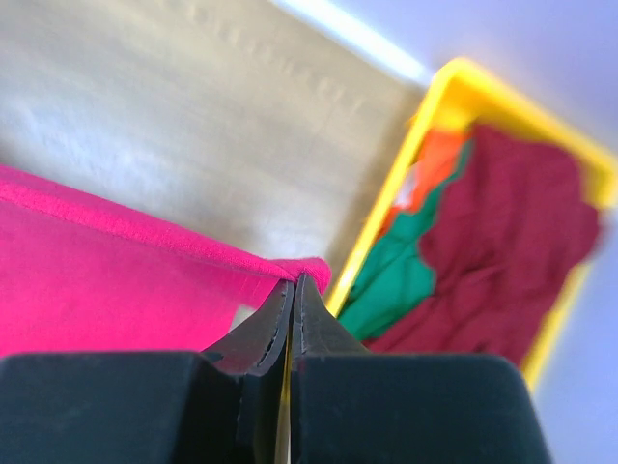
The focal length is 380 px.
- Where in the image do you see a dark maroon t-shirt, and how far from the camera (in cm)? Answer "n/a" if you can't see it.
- column 502, row 241, 36.9cm
